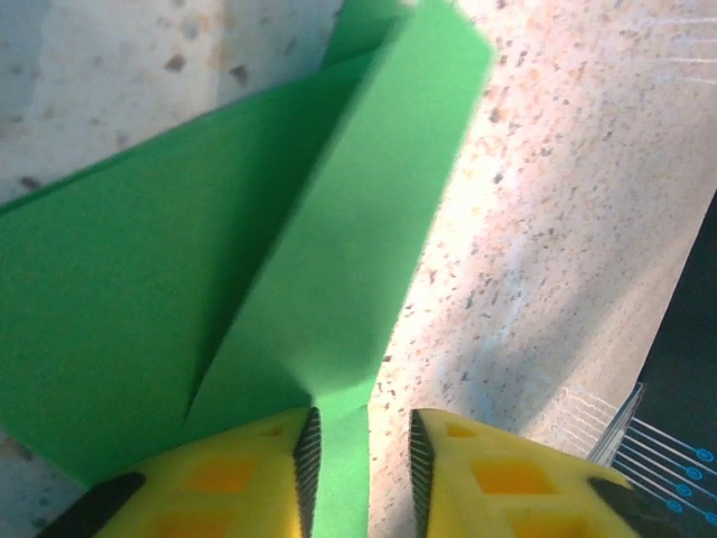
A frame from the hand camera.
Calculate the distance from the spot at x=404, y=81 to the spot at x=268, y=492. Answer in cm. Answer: 6.6 cm
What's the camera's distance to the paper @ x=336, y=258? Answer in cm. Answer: 7.5 cm
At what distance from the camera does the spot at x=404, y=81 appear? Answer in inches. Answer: 2.8 in
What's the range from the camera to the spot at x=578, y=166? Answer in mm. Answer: 149 mm
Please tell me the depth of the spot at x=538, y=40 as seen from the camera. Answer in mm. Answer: 103 mm
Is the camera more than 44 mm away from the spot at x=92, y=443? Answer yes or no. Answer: Yes
